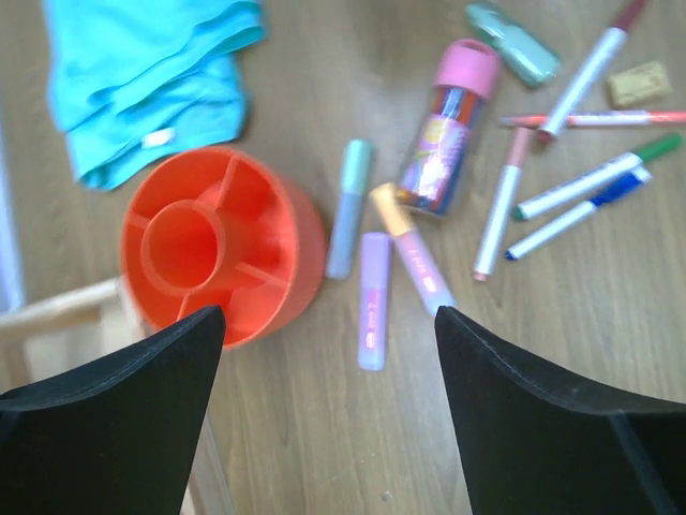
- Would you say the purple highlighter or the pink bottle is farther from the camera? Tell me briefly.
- The purple highlighter is farther.
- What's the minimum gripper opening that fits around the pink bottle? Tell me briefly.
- 1.4 in or so.
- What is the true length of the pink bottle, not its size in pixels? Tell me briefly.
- That's around 5.2 in.
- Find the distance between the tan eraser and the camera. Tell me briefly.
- About 11.7 in.
